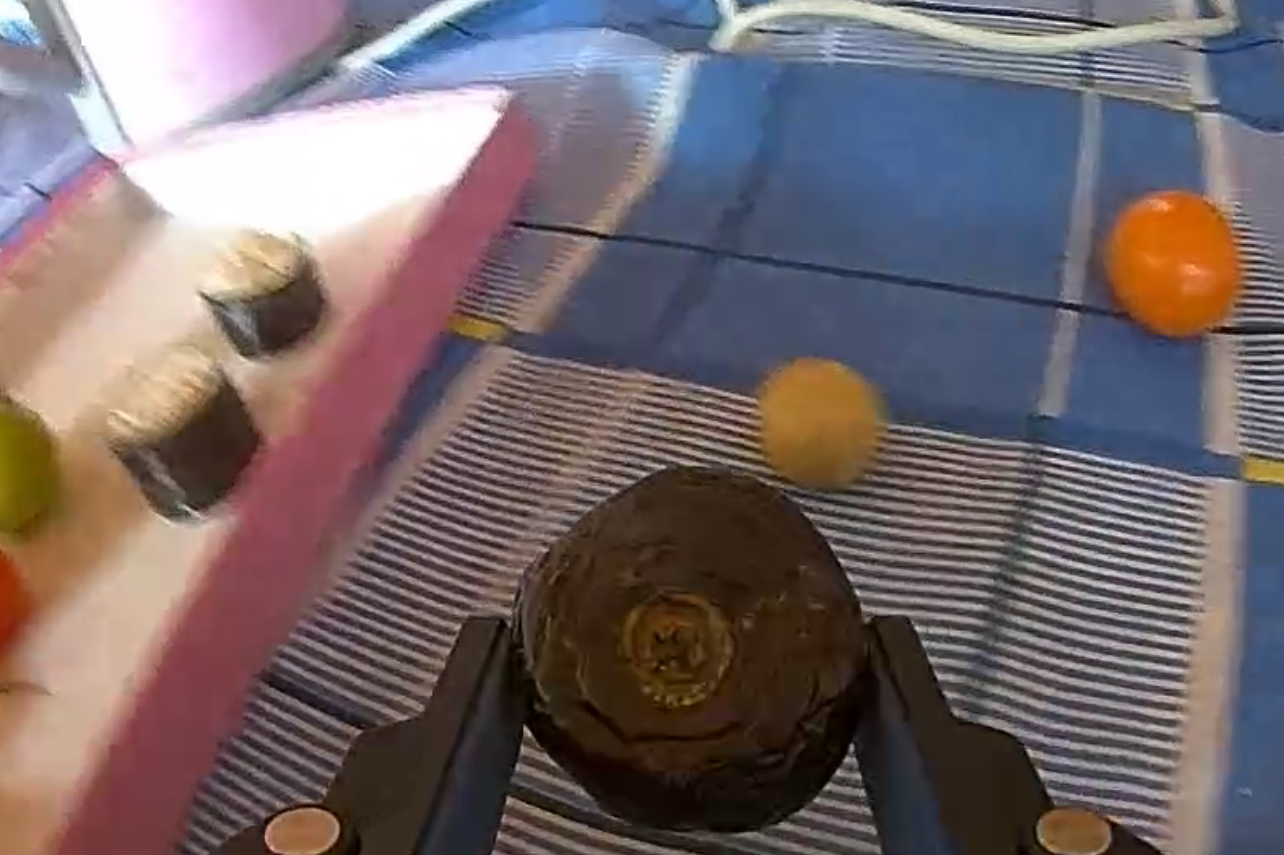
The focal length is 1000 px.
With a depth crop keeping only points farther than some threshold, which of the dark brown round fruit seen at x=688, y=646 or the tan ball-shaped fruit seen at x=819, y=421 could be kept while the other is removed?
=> the tan ball-shaped fruit
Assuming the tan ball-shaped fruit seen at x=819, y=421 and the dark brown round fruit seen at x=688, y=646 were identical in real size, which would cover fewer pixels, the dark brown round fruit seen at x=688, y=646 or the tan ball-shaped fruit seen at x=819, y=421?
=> the tan ball-shaped fruit
